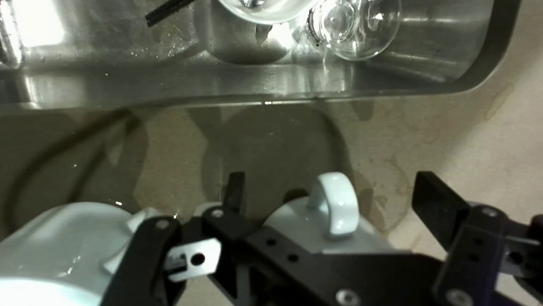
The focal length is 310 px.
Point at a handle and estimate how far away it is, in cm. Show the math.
Location: (332, 192)
Endpoints: (328, 173), (336, 236)
Size in pixels = sqrt((336 - 328)^2 + (236 - 173)^2) = 64 px
Actual size: about 3.2 cm
Distance from the camera = focal length * actual size / size in pixels = 310 * 3.2 / 64 = 15.5 cm
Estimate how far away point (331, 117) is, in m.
0.188
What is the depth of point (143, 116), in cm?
17.2
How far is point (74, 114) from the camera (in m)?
0.167
